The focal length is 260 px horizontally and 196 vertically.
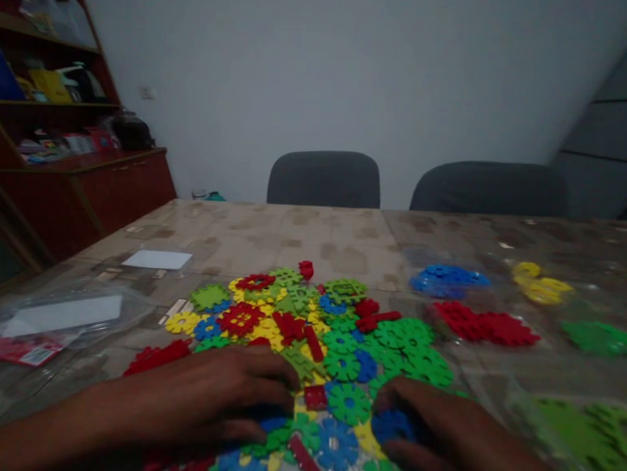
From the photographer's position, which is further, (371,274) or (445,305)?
(371,274)

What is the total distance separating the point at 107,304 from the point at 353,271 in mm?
384

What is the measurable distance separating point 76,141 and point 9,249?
34.14 inches

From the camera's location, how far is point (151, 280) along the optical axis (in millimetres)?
415

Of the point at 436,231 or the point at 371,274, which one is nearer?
the point at 371,274

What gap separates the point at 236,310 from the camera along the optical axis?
1.174 feet

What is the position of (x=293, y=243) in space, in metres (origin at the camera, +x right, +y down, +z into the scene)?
(-0.047, 0.020, 0.553)

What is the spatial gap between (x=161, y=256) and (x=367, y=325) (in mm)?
399

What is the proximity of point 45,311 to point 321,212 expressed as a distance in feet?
1.927

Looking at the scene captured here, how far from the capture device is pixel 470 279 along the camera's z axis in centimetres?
46.8

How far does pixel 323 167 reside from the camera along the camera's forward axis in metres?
0.892

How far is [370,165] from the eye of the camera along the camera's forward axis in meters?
0.899

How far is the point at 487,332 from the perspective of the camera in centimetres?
35.0

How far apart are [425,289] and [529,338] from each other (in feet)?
0.423

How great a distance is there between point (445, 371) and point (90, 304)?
455mm

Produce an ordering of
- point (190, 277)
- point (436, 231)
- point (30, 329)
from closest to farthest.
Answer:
point (30, 329)
point (190, 277)
point (436, 231)

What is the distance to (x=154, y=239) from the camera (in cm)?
53.0

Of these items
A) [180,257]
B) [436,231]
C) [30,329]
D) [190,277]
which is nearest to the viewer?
[30,329]

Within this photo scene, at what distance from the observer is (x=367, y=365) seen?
12.19 inches

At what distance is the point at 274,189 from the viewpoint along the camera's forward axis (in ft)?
3.061

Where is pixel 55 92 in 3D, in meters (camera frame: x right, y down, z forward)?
(-1.301, -0.962, 1.076)

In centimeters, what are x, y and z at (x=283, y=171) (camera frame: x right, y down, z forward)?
(-11.4, -31.5, 90.8)

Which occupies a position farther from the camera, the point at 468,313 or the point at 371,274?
the point at 371,274
